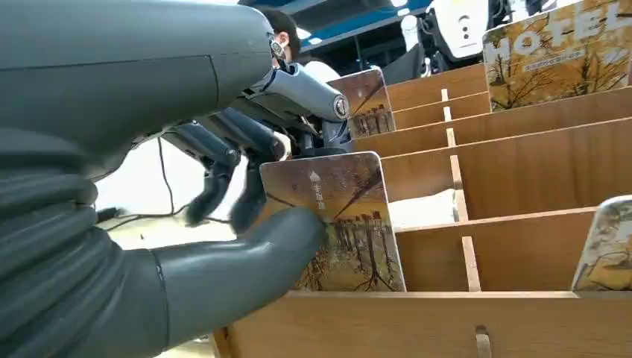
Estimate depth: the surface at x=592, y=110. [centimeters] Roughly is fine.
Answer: That's 16cm.
